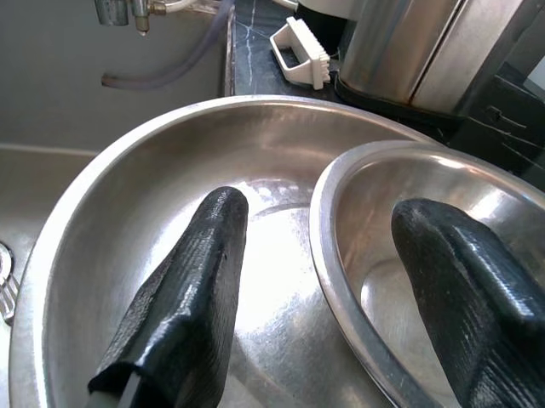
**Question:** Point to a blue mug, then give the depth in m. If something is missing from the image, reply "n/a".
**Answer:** n/a

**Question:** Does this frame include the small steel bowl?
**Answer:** Yep.

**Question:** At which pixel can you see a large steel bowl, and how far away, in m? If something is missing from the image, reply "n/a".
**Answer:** (x=128, y=221), 0.125m

